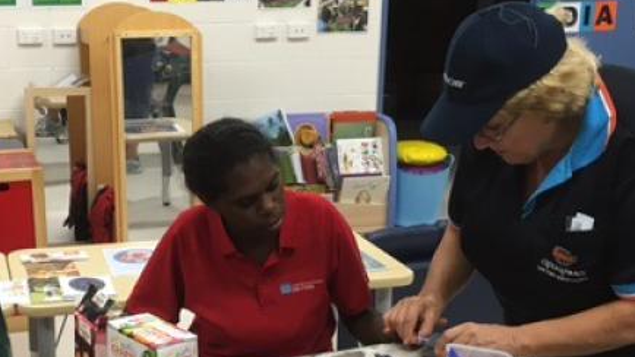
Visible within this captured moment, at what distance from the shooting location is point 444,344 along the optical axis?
181 cm

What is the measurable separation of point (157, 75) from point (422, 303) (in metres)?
2.86

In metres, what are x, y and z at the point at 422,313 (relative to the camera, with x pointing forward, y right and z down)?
(1.93, 0.21, 0.27)

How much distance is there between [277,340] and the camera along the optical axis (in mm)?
1983

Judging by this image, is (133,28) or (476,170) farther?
(133,28)

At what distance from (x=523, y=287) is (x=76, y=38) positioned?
3.30 m

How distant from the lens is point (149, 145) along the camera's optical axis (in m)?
4.77

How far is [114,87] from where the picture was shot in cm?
428

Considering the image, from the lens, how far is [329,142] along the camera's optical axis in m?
5.04

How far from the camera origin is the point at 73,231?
475 centimetres

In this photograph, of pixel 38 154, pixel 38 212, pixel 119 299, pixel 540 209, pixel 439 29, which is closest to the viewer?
pixel 540 209

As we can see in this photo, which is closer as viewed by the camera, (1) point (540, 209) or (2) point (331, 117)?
(1) point (540, 209)

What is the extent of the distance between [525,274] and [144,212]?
324 cm

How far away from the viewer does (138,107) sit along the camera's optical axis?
4.53m

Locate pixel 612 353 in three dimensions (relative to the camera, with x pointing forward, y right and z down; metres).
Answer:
(1.85, 0.56, 0.33)

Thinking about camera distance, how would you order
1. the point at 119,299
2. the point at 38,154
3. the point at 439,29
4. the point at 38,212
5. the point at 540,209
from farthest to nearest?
the point at 439,29 → the point at 38,154 → the point at 38,212 → the point at 119,299 → the point at 540,209

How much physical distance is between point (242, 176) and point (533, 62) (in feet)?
1.99

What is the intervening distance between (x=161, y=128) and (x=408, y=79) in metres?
2.41

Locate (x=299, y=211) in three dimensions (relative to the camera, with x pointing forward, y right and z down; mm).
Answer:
(2062, -40, 71)

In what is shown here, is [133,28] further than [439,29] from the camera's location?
No

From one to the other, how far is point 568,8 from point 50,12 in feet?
9.32

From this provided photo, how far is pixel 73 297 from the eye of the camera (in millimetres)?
2389

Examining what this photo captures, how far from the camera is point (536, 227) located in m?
1.80
